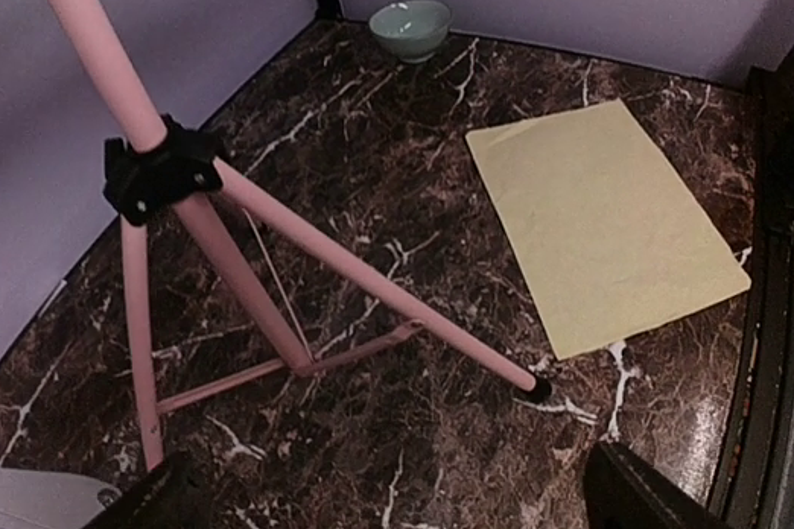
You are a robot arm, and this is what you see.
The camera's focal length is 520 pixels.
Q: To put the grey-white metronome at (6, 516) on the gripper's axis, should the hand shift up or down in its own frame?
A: It's down.
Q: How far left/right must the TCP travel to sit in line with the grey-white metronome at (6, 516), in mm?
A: 246 millimetres to the left, approximately.
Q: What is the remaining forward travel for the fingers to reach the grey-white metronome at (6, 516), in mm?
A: 65 millimetres in the pointing direction.
